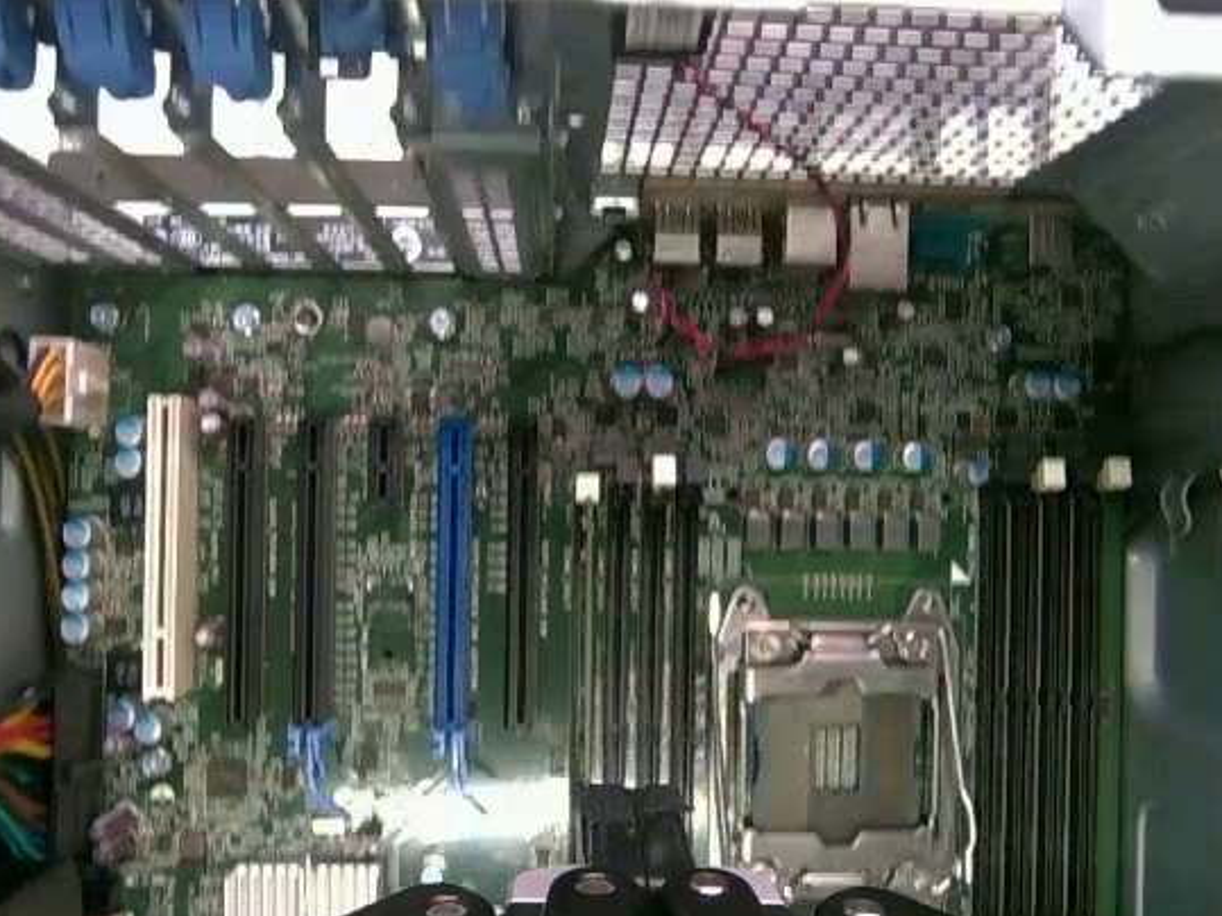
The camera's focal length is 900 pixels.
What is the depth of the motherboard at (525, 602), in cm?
26.9
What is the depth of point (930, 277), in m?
0.28
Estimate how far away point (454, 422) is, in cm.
26.1
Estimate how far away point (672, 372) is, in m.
0.27
